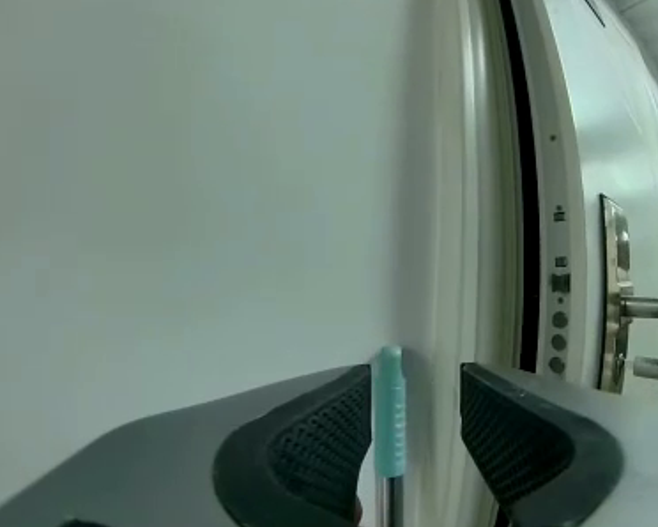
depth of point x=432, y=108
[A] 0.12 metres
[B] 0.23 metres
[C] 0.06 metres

B

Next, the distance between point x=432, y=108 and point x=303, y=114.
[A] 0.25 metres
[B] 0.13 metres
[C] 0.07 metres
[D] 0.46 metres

B

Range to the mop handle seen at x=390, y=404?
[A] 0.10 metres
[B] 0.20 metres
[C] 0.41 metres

B

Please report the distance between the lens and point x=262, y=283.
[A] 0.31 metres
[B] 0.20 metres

B

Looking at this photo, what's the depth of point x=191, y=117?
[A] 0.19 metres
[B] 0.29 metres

A

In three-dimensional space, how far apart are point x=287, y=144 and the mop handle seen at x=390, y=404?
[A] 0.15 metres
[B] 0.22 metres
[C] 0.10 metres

B

